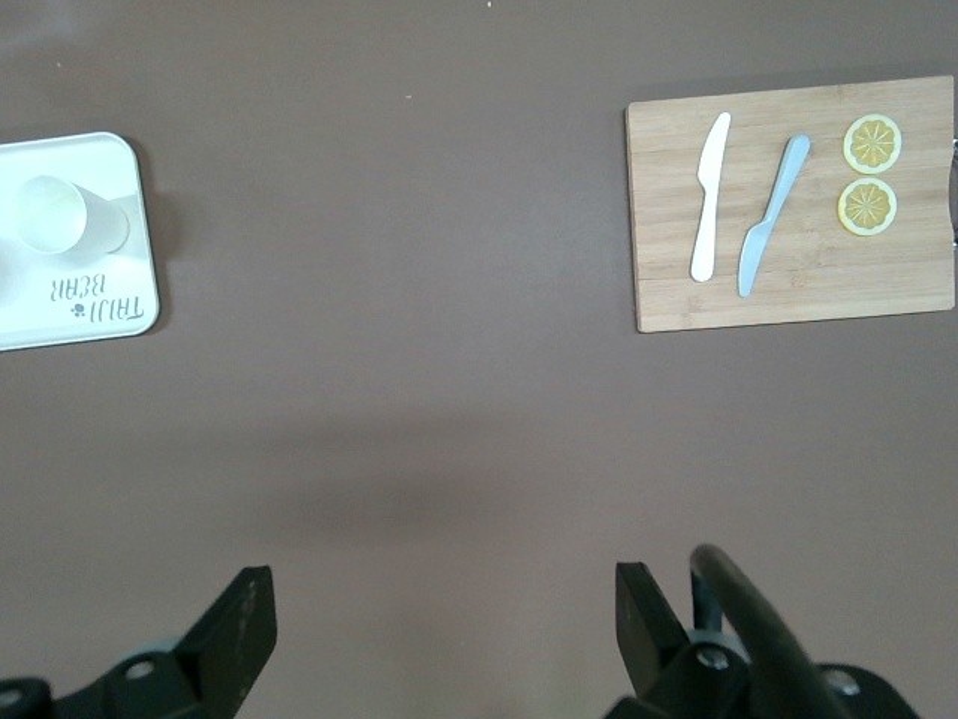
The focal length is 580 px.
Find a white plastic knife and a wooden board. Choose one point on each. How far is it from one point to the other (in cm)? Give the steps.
White plastic knife: pixel (713, 153), depth ~ 59.4 cm
Wooden board: pixel (819, 273), depth ~ 60.4 cm
Difference in the image plane ~ 16.8 cm
Depth difference = 60.4 - 59.4 = 1.0 cm
Distance = sqrt(difference in the image plane**2 + depth difference**2) = sqrt(16.8**2 + 1.0**2) = 16.8 cm
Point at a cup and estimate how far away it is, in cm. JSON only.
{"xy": [57, 216], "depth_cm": 59.1}
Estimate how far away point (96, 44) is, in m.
0.622
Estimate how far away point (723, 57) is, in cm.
60.1
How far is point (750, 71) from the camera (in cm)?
60.1
